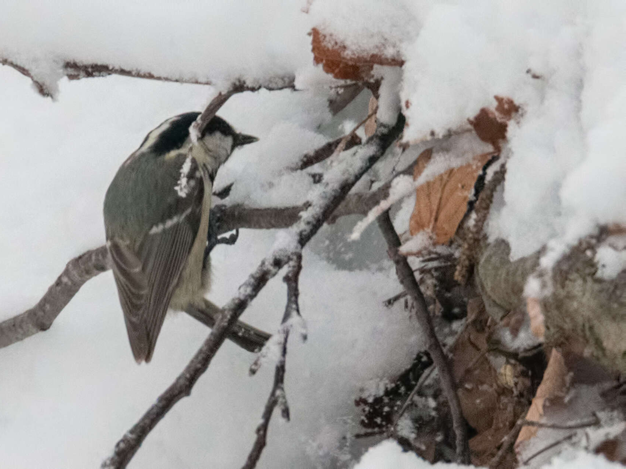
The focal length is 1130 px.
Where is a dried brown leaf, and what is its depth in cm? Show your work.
Position in the image: (546, 394)
Edges: (517, 451), (563, 358)
Span in the image = sqrt((563 - 517)^2 + (451 - 358)^2) = 104 px
Physical span ≈ 2.8 cm
Depth = focal length * physical span / span in the image = 1130 * 2.8 / 104 = 30.4 cm
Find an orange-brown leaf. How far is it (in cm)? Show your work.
Position in the image: (443, 197)
Edges: (414, 235), (482, 153)
Span in the image = sqrt((482 - 414)^2 + (235 - 153)^2) = 107 px
Physical span ≈ 3.0 cm
Depth = focal length * physical span / span in the image = 1130 * 3.0 / 107 = 31.7 cm
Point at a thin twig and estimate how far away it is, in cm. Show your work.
Position in the image: (429, 335)
Edges: (385, 211), (467, 462)
Span in the image = sqrt((467 - 385)^2 + (462 - 211)^2) = 264 px
Physical span ≈ 7.8 cm
Depth = focal length * physical span / span in the image = 1130 * 7.8 / 264 = 33.4 cm
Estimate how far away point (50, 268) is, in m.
0.45
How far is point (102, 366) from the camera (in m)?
0.41
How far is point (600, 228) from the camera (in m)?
0.27
